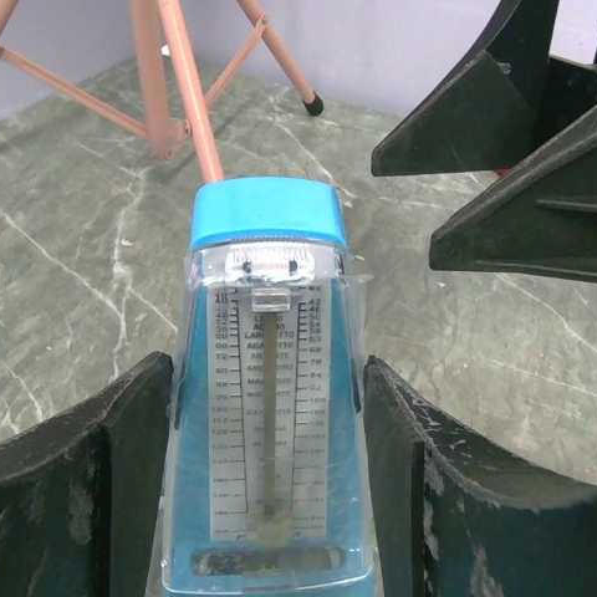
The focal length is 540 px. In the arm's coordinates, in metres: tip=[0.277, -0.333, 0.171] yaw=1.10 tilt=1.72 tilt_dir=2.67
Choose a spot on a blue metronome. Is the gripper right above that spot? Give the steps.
Blue metronome: pixel (266, 504)
Going straight down, the gripper lands at: (271, 364)
Gap right in the image ≈ 0.001 m
Gap up in the image ≈ -0.037 m
Image right, in the arm's axes = (cos(yaw), sin(yaw)) = (cos(1.10), sin(1.10)) = (0.454, 0.891)
Image up, in the arm's axes = (-sin(yaw), cos(yaw)) = (-0.891, 0.454)
Move = gap right × image right + gap up × image up = 0.001 × (0.454, 0.891) + (-0.037) × (-0.891, 0.454) = (0.033, -0.016) m
New position = tip + move = (0.277, -0.333) + (0.033, -0.016) = (0.310, -0.349) m
Distance to move = √(0.033² + (-0.016)²) = 0.037 m
Lined up (within 0.02 m)? 0.037 ≥ 0.02, so no
